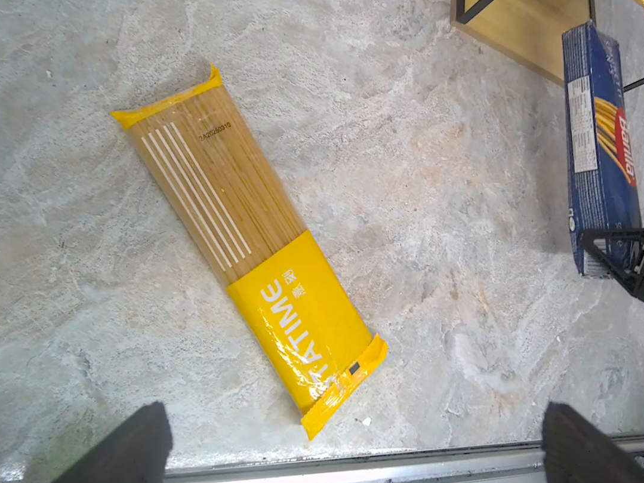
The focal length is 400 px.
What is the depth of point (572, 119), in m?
0.442
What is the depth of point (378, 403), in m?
0.361
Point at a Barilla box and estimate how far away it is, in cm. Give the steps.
Location: (599, 142)
Endpoints: (583, 24), (605, 228)
Apparent size = √((605 - 583)² + (228 - 24)²) = 205 px
Actual size ≈ 21.9 cm
Depth = focal length × actual size / apparent size = 400 × 21.9 / 205 = 42.7 cm
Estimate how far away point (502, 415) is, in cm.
42.9
